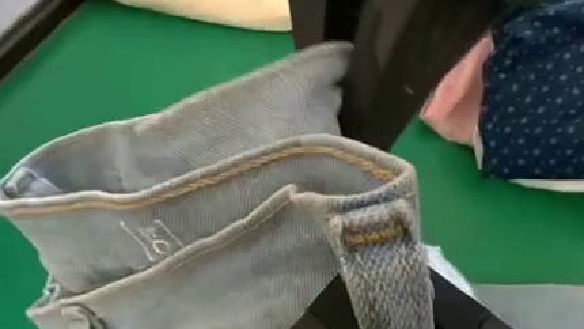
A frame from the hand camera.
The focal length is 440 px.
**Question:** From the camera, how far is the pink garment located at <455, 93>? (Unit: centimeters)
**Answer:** Maybe 42.7 cm.

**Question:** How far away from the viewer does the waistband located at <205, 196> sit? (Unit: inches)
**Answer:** Looks like 4.2 in.

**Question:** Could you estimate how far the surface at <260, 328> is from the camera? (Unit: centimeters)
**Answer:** It's roughly 11.3 cm from the lens.

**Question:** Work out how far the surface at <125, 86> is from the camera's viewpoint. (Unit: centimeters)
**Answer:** 45.4 cm, roughly.

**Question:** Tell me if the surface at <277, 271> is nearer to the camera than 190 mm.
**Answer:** yes

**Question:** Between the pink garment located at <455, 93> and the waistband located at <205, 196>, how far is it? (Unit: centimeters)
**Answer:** It comes to 37.8 cm.

